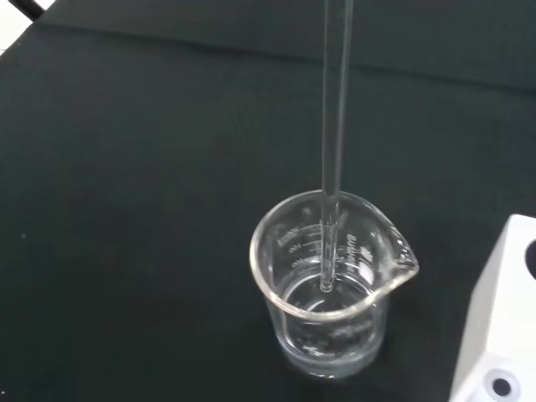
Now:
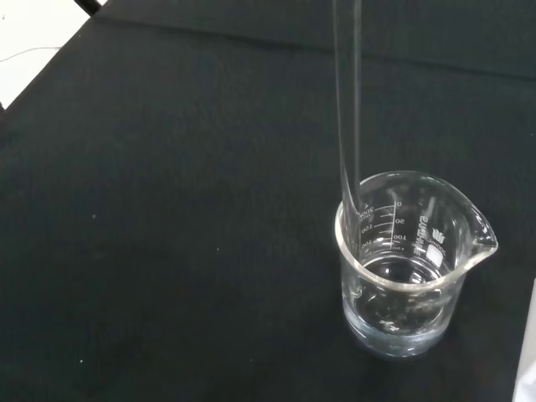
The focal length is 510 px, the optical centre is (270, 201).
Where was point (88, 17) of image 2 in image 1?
[30, 22]
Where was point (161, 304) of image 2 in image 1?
[89, 328]
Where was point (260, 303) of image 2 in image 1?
[193, 325]
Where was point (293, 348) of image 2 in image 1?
[224, 372]
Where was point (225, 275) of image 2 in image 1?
[158, 296]
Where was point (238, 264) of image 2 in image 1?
[172, 283]
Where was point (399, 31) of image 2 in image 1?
[346, 36]
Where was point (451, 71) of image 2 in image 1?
[396, 77]
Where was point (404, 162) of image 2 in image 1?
[346, 172]
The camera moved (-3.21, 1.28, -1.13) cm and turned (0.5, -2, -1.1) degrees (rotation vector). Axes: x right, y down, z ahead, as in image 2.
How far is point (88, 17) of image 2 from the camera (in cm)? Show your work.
Match in image 1: (30, 22)
Lens distortion: small
Without the rotation = (30, 22) rotated by (-0.5, 2, 1.1) degrees = (55, 25)
Shift in x = 55 - 88 = -33 px
Pixels from centre = 55 - 270 = -215 px
Depth = (focal length * move right - pixels from centre * move ahead) / shift = (510 * (-3.21) - (-215) * (-1.13)) / (-33) = (-1637.1 - 242.95) / (-33) = -1880.05 / (-33) = 57.0 cm
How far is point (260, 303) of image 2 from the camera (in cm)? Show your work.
Match in image 1: (193, 325)
Lens distortion: small
Without the rotation = (193, 325) rotated by (-0.5, 2, 1.1) degrees = (209, 328)
Shift in x = 209 - 260 = -51 px
Pixels from centre = 209 - 270 = -61 px
Depth = (focal length * move right - pixels from centre * move ahead) / shift = (510 * (-3.21) - (-61) * (-1.13)) / (-51) = (-1637.1 - 68.93) / (-51) = -1706.03 / (-51) = 33.5 cm
